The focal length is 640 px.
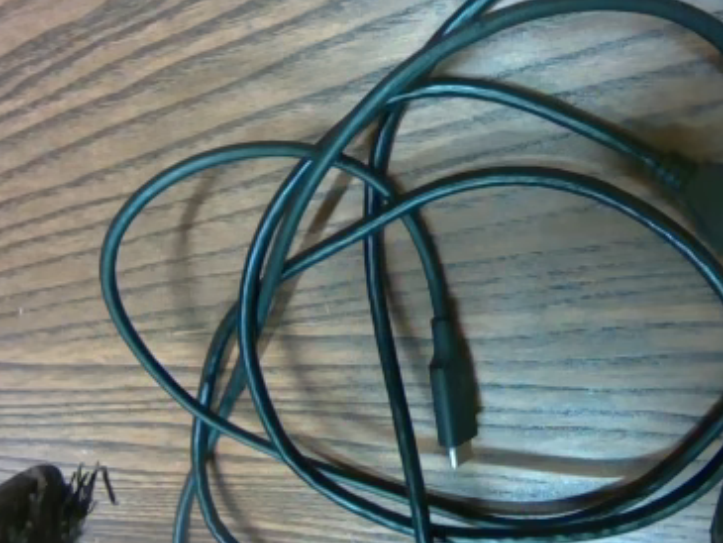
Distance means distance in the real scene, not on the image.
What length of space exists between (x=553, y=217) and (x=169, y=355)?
0.427ft

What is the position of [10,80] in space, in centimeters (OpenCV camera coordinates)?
(-10.6, -5.8, 20.1)

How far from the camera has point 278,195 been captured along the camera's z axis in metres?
0.172

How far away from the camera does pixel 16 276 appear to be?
0.226 metres

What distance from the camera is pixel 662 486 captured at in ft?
0.544

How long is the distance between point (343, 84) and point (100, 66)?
0.246ft

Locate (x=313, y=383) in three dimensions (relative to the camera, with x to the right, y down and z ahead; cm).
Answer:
(-1.4, 3.4, 19.6)

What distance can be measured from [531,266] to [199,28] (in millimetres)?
108

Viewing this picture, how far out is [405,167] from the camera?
0.540 ft

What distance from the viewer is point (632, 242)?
0.150 meters

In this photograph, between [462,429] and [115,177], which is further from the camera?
[115,177]

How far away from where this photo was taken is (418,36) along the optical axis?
0.153 m

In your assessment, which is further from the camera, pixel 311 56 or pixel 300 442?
pixel 300 442

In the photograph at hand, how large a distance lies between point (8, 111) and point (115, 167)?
41mm

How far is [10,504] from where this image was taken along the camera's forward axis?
0.266 ft

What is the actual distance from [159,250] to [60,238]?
3.8 cm

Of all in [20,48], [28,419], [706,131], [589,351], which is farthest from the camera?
[28,419]

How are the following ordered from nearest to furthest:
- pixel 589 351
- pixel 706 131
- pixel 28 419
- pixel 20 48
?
pixel 706 131
pixel 589 351
pixel 20 48
pixel 28 419

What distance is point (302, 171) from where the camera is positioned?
0.169m

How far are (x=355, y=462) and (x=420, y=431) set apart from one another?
2.6 cm

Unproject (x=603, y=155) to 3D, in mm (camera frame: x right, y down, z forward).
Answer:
(57, -27, 146)

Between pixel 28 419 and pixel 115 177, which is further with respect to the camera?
pixel 28 419

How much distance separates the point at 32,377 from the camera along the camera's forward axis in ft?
0.787
